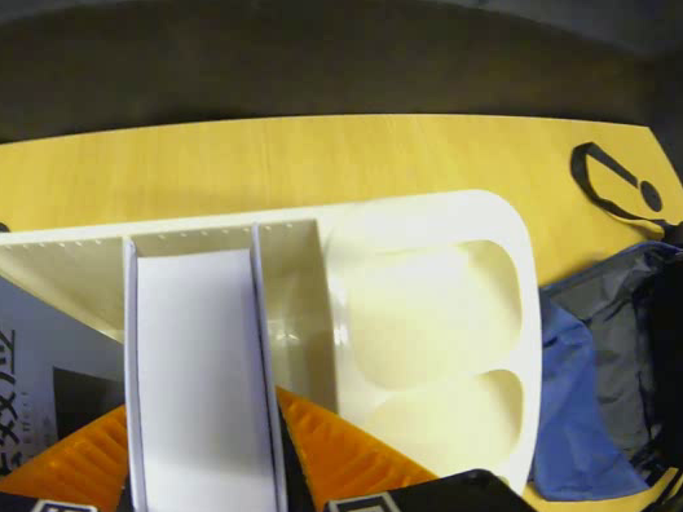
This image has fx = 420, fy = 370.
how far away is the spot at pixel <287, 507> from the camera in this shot 83 mm
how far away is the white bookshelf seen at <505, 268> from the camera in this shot 189 mm
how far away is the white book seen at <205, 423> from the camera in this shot 90 mm
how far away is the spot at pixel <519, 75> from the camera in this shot 408 mm
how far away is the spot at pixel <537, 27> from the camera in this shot 328 mm
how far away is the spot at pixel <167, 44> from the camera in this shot 290 mm
